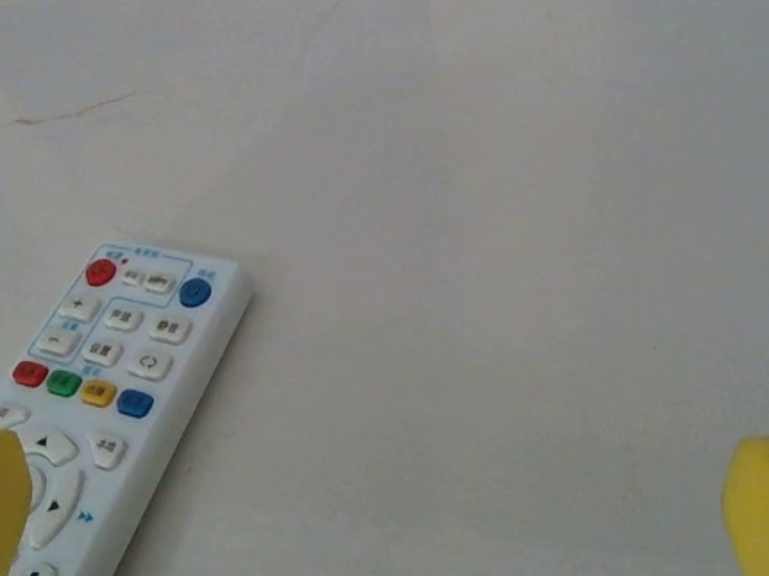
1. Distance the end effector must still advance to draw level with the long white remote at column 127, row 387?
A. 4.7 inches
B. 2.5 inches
B
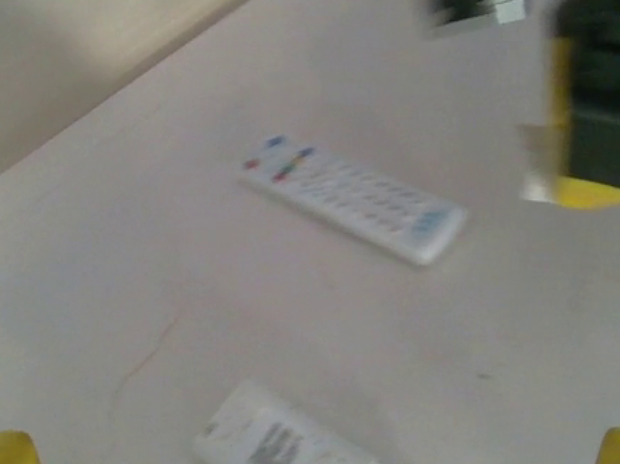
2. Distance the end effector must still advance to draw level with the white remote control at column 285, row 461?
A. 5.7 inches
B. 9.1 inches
A
